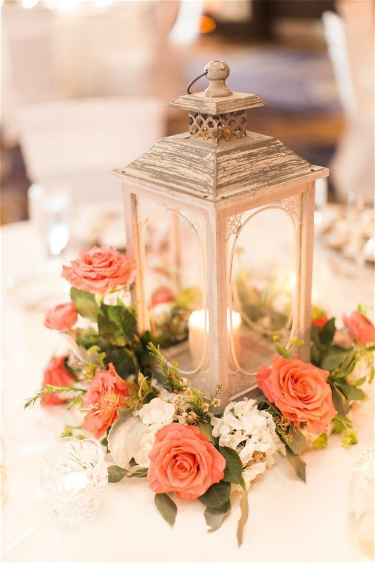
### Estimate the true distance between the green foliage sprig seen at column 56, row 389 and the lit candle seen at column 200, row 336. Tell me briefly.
Somewhere around 7.0 inches.

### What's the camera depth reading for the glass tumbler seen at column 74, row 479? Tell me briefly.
About 38.0 inches.

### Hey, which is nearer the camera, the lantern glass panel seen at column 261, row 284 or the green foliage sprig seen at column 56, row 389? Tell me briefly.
Looks like the green foliage sprig.

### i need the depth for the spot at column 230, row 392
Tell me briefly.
41.4 inches, roughly.

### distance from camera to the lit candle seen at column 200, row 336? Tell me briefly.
Estimated at 43.1 inches.

